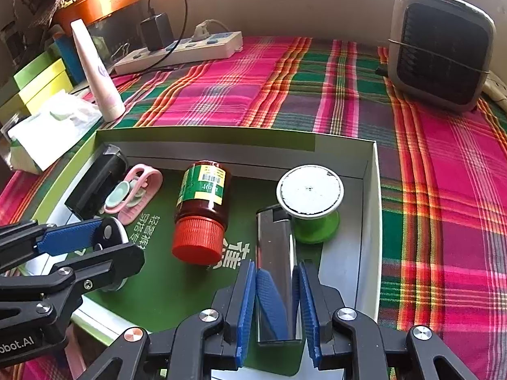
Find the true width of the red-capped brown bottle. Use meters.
about 0.028 m
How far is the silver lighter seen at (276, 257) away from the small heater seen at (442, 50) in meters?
about 0.255 m
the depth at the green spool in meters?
about 0.121 m
